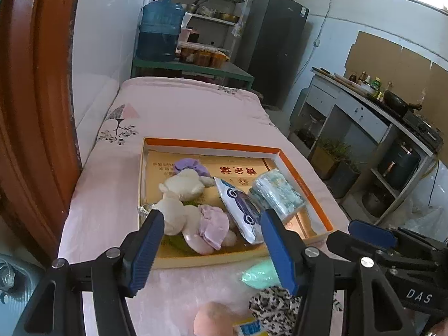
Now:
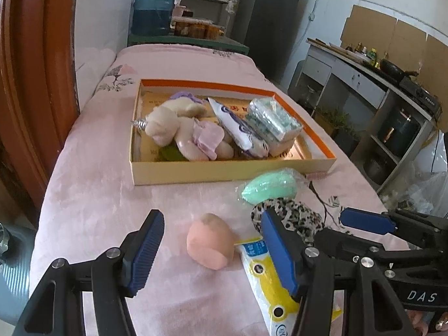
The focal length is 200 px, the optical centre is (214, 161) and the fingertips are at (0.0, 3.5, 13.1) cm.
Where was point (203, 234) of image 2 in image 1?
[209, 327]
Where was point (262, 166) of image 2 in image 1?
[262, 252]
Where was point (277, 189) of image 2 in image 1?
[274, 279]
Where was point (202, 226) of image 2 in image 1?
[207, 318]
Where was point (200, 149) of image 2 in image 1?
[206, 242]
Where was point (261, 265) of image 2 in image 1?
out of view
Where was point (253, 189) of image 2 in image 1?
[252, 275]
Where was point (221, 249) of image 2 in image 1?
out of view
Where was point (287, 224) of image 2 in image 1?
[278, 314]
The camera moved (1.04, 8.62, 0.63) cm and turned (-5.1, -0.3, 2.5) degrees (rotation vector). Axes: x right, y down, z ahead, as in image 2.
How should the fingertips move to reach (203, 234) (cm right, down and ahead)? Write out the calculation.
In image 1: (209, 327)
Lens distortion: too large to triangulate
Estimated depth ≈ 14.6 cm
Right of the camera ≈ -0.8 cm
Down from the camera ≈ 5.6 cm
From the fingertips = (right, down, depth) − fingertips = (-0.8, 5.6, 14.6) − (0.0, 3.5, 13.1) = (-0.8, 2.1, 1.5) cm
Would closing now pinch that exact spot? no
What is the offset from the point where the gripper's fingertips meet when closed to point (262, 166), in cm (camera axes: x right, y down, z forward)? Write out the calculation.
In image 1: (262, 252)
Lens distortion: too large to triangulate
Estimated depth ≈ 23.5 cm
Right of the camera ≈ 5.8 cm
Down from the camera ≈ 0.7 cm
From the fingertips = (right, down, depth) − fingertips = (5.8, 0.7, 23.5) − (0.0, 3.5, 13.1) = (5.8, -2.8, 10.4) cm
Would closing now pinch that exact spot? no
